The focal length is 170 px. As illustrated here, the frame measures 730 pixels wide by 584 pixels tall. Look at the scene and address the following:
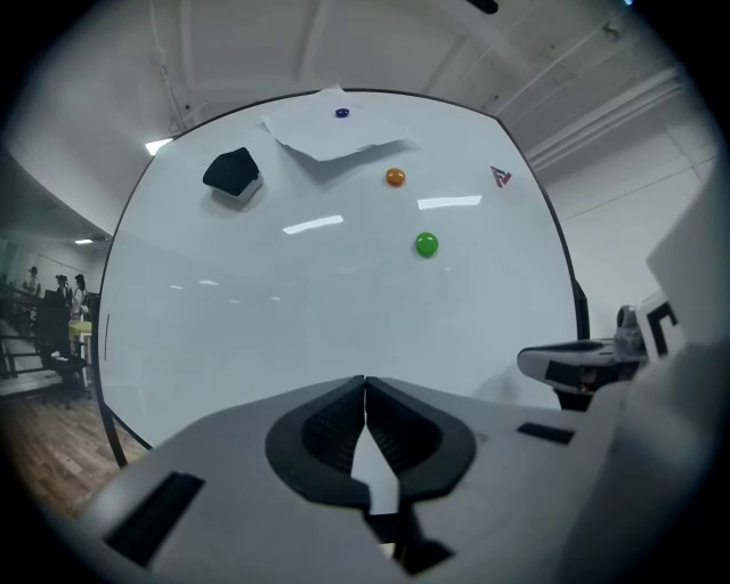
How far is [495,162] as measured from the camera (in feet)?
0.859

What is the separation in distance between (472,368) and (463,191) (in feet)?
0.895

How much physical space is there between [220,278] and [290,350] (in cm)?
14.7

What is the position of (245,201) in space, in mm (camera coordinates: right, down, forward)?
(-188, -144, 222)

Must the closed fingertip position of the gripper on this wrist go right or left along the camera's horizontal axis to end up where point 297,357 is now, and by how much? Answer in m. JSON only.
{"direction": "left", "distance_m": 0.088}

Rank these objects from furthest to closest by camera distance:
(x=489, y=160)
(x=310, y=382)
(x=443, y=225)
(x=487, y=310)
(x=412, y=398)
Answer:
(x=489, y=160) → (x=443, y=225) → (x=487, y=310) → (x=310, y=382) → (x=412, y=398)

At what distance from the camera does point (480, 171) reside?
25.1 centimetres

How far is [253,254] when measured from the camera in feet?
0.688

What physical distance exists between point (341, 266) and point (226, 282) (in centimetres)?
16.5

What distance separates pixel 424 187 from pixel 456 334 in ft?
0.725

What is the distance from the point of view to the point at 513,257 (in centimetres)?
22.0

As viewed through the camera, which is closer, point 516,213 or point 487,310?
point 487,310

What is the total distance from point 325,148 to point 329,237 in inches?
6.05

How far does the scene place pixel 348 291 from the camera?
204 millimetres

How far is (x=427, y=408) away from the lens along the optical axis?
64 millimetres

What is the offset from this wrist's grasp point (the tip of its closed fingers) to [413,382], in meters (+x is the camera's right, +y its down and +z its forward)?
(0.050, 0.054, 0.076)

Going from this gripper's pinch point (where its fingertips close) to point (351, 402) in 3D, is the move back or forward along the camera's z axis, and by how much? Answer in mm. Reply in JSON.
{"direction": "back", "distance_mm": 24}

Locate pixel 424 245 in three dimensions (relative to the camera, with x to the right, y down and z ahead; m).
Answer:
(0.076, -0.059, 0.207)

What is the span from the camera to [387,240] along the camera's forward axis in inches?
8.55

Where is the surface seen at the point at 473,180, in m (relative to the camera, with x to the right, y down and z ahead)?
(0.195, -0.199, 0.245)

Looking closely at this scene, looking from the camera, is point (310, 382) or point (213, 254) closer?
point (310, 382)

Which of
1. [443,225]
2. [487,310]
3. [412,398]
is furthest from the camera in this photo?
[443,225]

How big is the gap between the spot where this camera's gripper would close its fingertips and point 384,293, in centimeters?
10.9

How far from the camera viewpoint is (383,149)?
0.249 meters

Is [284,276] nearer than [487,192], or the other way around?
[284,276]

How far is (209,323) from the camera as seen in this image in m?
0.191

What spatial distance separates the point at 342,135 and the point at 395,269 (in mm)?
261
